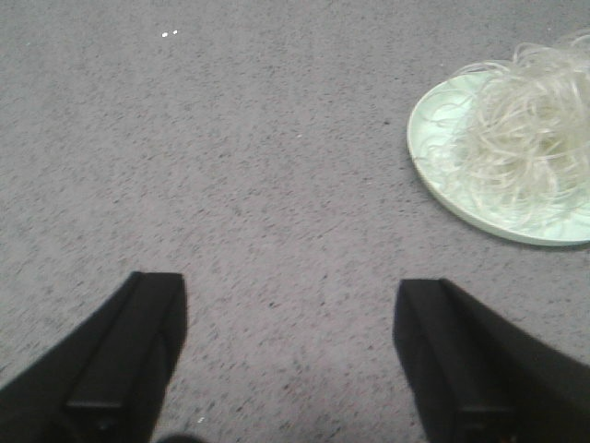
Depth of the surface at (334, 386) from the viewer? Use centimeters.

26.3 cm

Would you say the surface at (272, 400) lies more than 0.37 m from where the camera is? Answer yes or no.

no

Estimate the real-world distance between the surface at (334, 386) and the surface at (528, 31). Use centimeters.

42.8 cm

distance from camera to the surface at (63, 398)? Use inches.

2.8 in

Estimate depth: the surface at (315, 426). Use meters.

0.250 m

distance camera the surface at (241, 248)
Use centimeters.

32.5 cm

